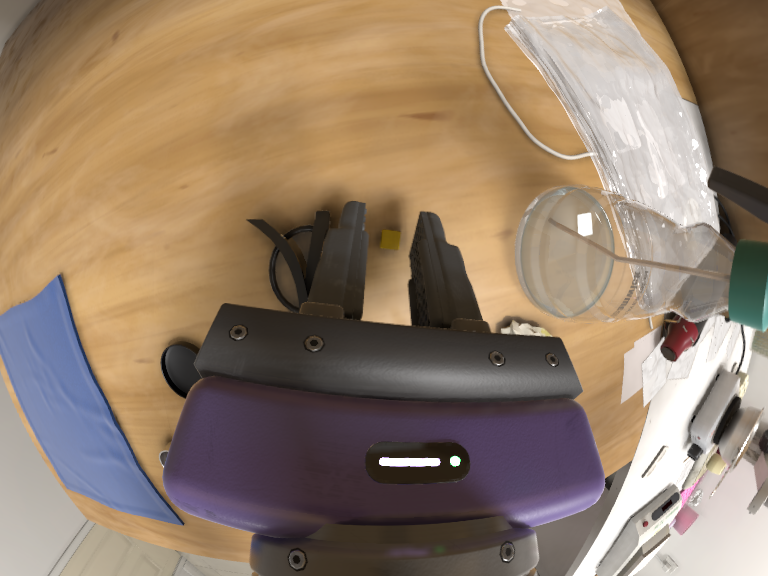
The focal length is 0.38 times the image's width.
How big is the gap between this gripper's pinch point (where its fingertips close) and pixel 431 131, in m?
0.083

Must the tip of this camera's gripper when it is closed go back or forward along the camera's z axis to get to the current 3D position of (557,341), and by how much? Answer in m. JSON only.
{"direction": "back", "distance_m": 0.077}

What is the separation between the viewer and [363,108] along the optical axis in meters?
0.169

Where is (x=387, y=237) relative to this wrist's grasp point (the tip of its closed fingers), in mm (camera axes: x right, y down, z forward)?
(0, -1, 29)

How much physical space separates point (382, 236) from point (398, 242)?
0.011 metres

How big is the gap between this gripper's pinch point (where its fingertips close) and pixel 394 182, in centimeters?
4.7

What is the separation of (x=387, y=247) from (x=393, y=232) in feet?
0.033

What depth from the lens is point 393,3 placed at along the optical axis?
0.498ft

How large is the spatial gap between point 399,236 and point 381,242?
0.012 meters

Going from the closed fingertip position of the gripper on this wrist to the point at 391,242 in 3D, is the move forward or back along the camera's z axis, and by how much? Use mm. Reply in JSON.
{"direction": "forward", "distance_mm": 29}

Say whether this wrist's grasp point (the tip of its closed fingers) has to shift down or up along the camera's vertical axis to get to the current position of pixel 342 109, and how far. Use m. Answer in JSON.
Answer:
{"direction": "up", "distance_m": 0.087}

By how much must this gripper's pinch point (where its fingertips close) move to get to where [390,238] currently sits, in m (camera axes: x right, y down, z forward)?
(0.002, 0.000, 0.029)

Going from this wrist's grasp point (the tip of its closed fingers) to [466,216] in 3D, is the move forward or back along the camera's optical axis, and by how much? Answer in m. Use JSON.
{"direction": "forward", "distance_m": 0.036}

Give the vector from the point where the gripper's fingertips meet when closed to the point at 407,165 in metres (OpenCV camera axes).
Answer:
(0.013, -0.049, 0.027)

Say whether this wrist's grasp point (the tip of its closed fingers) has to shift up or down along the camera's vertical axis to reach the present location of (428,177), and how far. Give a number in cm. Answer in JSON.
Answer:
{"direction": "up", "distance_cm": 4.2}

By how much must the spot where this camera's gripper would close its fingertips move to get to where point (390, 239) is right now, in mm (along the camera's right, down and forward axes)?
(2, 0, 29)

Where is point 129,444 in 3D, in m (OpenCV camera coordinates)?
(-0.272, 0.167, 0.197)

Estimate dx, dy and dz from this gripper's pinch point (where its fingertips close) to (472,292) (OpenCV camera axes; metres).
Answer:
(0.028, 0.032, -0.051)

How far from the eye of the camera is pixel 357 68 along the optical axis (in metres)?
0.162

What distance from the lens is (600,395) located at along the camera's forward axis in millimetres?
228
